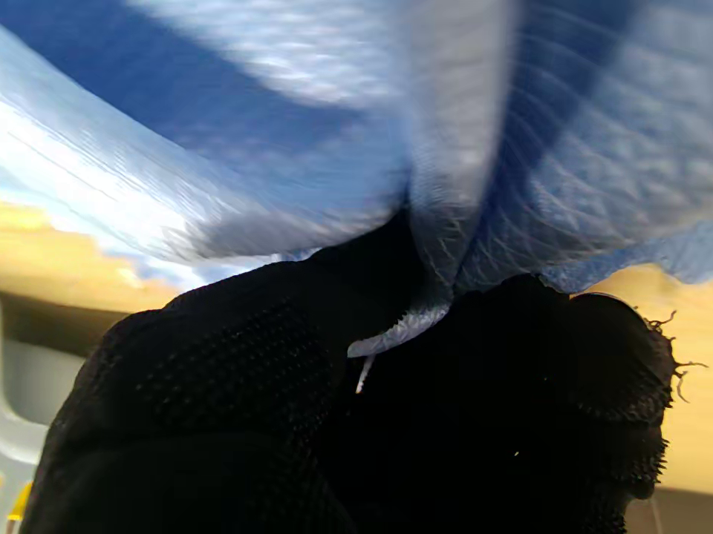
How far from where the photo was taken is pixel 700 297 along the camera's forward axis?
0.13 metres

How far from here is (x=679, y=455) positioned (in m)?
0.32

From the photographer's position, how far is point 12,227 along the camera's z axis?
12.8 cm

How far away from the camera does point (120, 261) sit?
0.14 meters

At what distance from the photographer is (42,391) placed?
164mm

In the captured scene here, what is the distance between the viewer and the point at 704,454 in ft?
0.99

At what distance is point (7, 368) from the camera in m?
0.17
